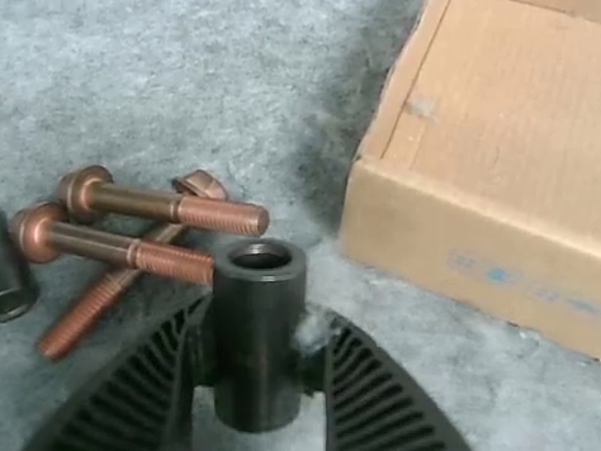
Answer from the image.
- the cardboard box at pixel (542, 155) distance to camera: 210 millimetres
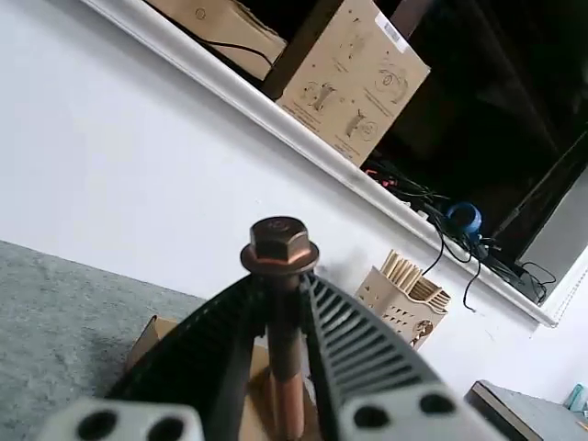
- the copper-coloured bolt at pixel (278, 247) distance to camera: 115 millimetres
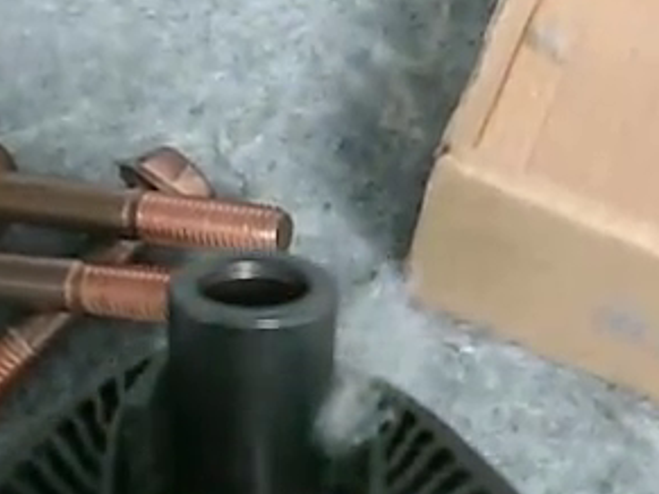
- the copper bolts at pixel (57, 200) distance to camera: 188 millimetres
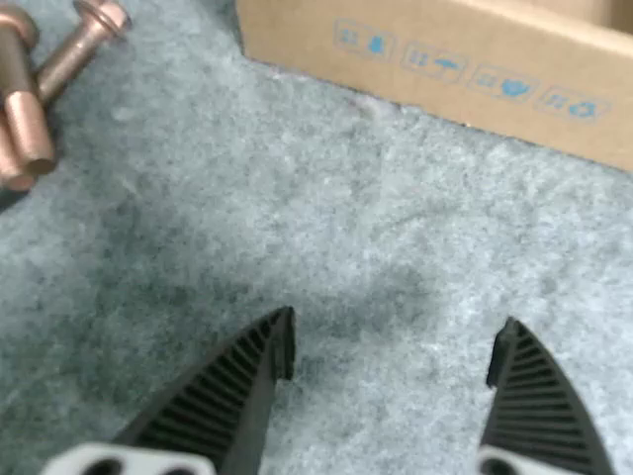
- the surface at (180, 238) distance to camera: 146 millimetres
